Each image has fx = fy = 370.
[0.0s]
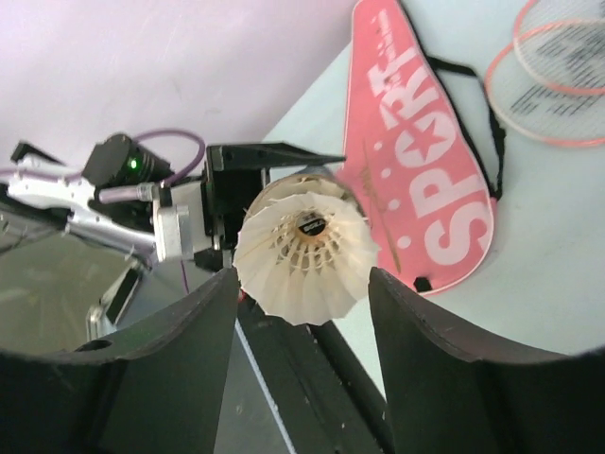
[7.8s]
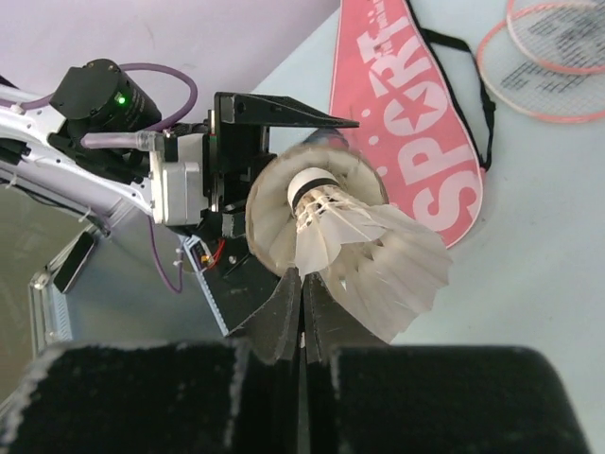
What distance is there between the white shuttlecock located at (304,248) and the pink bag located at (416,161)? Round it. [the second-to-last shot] 46 cm.
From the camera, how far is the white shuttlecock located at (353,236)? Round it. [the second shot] 14 cm.
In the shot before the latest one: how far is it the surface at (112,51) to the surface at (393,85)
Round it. 54 cm.
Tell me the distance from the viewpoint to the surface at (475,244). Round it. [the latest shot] 49 cm.
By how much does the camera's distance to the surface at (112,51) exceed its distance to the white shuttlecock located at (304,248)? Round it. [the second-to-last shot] 50 cm.
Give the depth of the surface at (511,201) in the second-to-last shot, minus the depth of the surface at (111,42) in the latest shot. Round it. -19 cm.
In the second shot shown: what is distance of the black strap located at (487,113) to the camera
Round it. 55 cm.
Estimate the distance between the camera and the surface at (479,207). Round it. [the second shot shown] 48 cm.
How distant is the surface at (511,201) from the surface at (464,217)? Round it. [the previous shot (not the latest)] 7 cm.
